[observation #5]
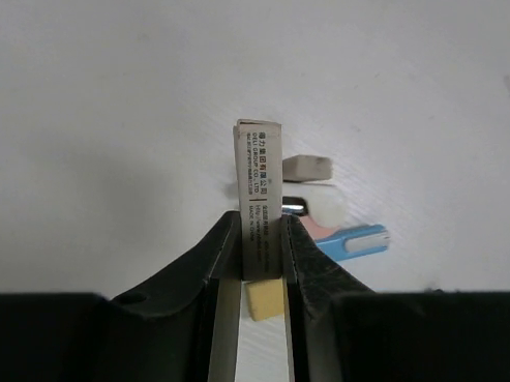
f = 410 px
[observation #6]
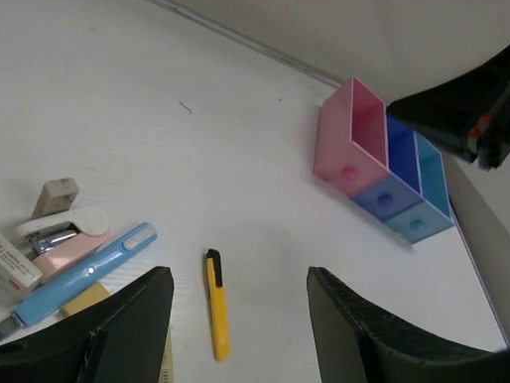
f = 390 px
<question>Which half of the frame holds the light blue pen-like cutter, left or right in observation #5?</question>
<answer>Right.</answer>
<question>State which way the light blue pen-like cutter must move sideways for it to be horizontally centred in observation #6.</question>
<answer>Right.</answer>
